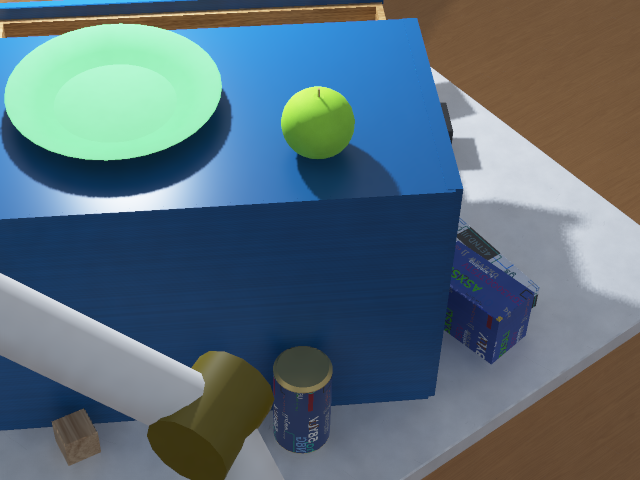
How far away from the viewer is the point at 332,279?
137.7 cm

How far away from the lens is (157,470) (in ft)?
4.815

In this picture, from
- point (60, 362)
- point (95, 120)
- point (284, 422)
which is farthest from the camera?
point (284, 422)

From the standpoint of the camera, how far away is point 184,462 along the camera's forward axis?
37.80 inches

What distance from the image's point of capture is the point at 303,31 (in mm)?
1487

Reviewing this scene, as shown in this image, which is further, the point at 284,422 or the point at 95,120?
the point at 284,422

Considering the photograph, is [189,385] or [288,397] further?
[288,397]

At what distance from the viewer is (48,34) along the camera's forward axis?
1.562 metres

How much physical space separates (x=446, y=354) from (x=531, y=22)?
6.184ft

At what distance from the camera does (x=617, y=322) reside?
5.378ft

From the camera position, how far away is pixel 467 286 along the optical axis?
5.138 feet

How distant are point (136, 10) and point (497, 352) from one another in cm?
60.5

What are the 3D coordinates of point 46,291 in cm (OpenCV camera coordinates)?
(-28.5, 5.4, 134.2)

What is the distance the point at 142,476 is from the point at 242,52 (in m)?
0.493

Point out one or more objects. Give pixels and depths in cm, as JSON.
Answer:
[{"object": "box", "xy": [485, 305], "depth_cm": 154.5}, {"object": "can", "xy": [302, 399], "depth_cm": 141.0}]

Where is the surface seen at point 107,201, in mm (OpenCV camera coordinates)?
(-211, -38, 1283)

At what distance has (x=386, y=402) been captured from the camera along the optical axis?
5.060ft

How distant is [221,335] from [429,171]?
0.981ft
